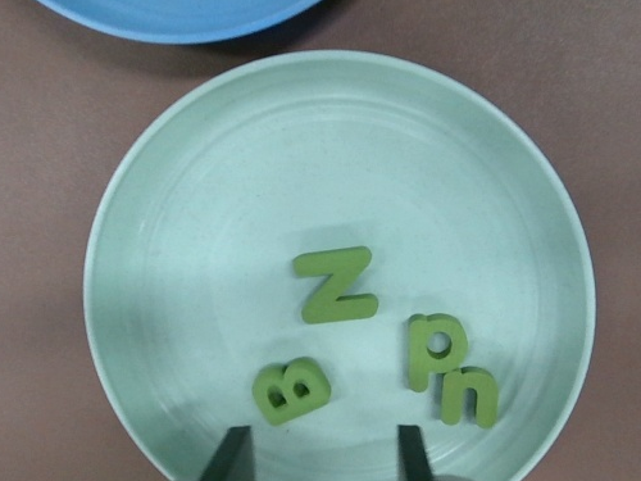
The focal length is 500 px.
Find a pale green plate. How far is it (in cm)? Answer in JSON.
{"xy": [309, 150], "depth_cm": 20.3}
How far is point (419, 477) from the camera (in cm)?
12.4
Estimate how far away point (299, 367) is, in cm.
21.4
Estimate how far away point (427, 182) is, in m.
0.203
